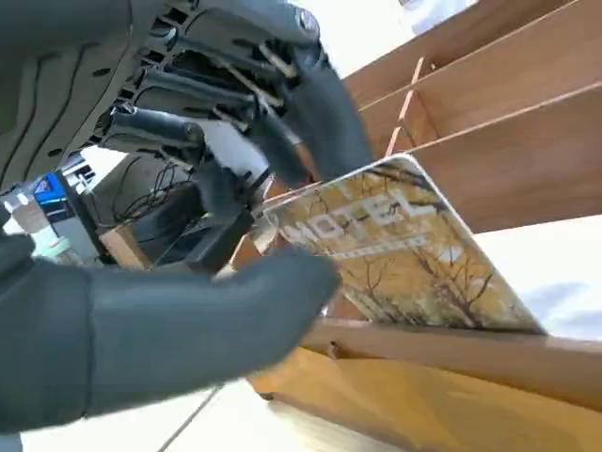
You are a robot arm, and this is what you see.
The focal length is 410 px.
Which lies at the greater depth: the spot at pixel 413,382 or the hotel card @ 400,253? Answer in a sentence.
Comparing the spot at pixel 413,382 with the hotel card @ 400,253, the object at greater depth is the spot at pixel 413,382.

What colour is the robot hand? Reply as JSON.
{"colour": "black"}

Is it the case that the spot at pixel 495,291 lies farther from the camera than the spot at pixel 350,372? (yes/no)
No.

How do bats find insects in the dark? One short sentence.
Many bats use echolocation, listening for echoes of their calls.

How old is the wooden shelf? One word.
Unknown

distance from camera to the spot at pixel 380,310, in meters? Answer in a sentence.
From where the picture was taken, the spot at pixel 380,310 is about 0.124 m away.

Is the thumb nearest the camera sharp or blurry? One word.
Blurry

